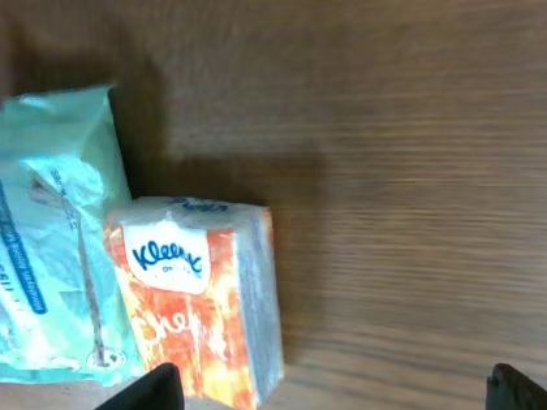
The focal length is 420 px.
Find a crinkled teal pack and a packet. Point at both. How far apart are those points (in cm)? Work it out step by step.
Crinkled teal pack: pixel (21, 188), depth ~ 13.2 cm
Packet: pixel (189, 245), depth ~ 13.2 cm
Offset across the image ~ 5.6 cm
Depth offset = 13.2 - 13.2 = 0.0 cm
Distance = sqrt(offset across the image**2 + depth offset**2) = sqrt(5.6**2 + 0.0**2) = 5.6 cm
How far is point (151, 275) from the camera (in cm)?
14.0
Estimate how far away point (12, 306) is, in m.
0.147
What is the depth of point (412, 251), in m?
0.139
